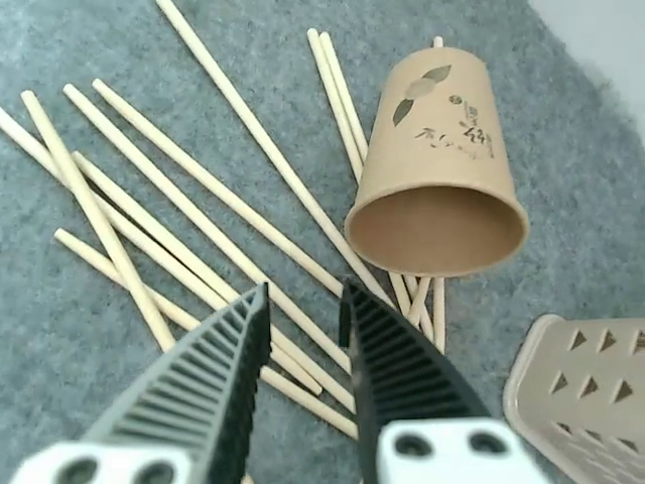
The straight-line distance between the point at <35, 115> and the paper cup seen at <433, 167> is fifteen centimetres.
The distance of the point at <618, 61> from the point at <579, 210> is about ten centimetres.
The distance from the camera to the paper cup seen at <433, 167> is sixteen centimetres.
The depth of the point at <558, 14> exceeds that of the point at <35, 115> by thirteen centimetres.
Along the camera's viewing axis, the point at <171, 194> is nineteen centimetres out.
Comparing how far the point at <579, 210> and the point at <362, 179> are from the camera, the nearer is the point at <362, 179>.
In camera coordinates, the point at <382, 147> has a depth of nineteen centimetres.
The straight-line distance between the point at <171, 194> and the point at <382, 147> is nine centimetres.
